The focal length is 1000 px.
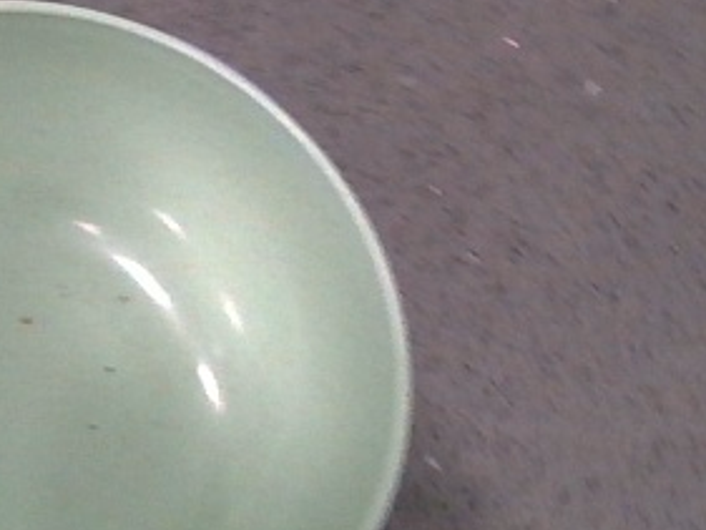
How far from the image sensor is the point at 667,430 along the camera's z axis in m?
0.310

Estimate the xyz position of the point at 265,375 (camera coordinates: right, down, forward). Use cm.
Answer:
(-2.1, 2.6, 23.7)

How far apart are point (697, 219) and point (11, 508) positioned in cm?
23.6

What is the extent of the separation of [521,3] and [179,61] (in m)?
0.164

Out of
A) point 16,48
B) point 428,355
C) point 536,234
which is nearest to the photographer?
point 16,48

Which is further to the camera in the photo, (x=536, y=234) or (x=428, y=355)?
(x=536, y=234)

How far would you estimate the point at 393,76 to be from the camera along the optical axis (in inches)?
12.20

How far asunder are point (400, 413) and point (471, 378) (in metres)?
0.082

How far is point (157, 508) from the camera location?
22.1cm

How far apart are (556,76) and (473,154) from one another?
0.156ft

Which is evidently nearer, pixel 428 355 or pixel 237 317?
pixel 237 317

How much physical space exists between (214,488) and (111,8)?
5.44 inches

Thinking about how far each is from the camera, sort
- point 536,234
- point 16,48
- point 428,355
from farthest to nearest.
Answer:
1. point 536,234
2. point 428,355
3. point 16,48

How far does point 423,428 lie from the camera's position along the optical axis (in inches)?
10.88

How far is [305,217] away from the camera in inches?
9.03

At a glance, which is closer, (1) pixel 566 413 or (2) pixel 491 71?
(1) pixel 566 413

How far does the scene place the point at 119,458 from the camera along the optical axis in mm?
224

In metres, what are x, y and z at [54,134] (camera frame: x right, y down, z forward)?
(-0.069, -0.030, 0.222)

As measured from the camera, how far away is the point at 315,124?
293 mm

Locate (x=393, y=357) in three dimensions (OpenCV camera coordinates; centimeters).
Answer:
(0.8, 1.9, 21.6)

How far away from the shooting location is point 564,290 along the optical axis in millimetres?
310

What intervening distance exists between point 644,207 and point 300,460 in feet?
0.549

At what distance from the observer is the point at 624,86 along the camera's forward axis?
347mm
